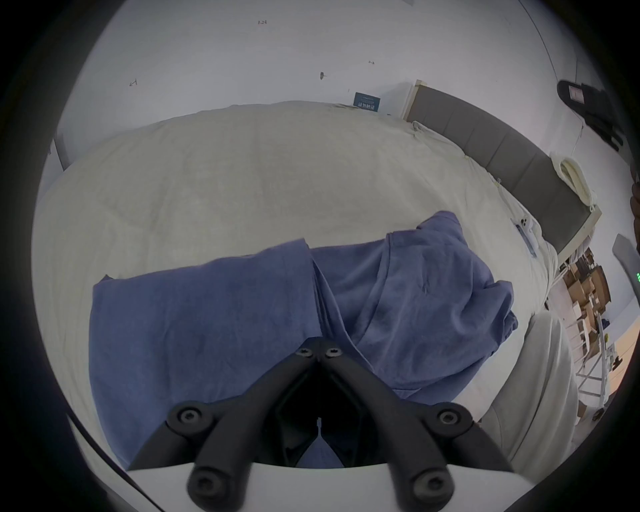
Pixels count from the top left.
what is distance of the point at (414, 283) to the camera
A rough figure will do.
0.15 m
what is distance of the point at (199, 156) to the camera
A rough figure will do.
0.27 m
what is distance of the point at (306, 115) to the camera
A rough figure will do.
0.54 m
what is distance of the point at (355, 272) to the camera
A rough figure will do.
0.16 m
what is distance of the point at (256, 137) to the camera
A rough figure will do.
0.34 m
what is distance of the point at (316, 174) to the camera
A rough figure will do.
0.28 m
